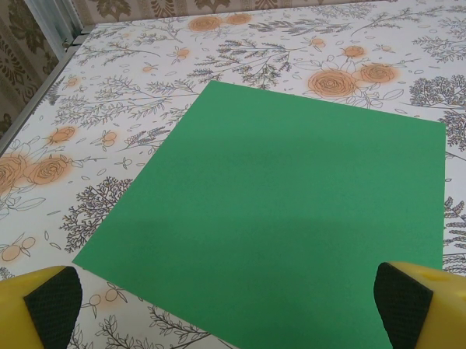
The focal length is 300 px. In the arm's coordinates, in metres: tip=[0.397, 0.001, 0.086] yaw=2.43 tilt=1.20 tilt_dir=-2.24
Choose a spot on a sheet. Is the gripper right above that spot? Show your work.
Sheet: at (280, 205)
Going straight down, the gripper lands at: (241, 336)
Gap right in the image ≈ 0.028 m
Gap up in the image ≈ 0.073 m
Image right, in the arm's axes = (cos(yaw), sin(yaw)) = (cos(2.43), sin(2.43)) = (-0.757, 0.653)
Image up, in the arm's axes = (-sin(yaw), cos(yaw)) = (-0.653, -0.757)
Move = gap right * image right + gap up * image up = 0.028 * (-0.757, 0.653) + 0.073 * (-0.653, -0.757) = (-0.069, -0.037) m
Target = tip + move = (0.397, 0.001) + (-0.069, -0.037) = (0.328, -0.036) m
Length of the move = sqrt((-0.069)^2 + (-0.037)^2) = 0.078 m
Lined up (within 0.02 m)? 0.078 >= 0.02, so no
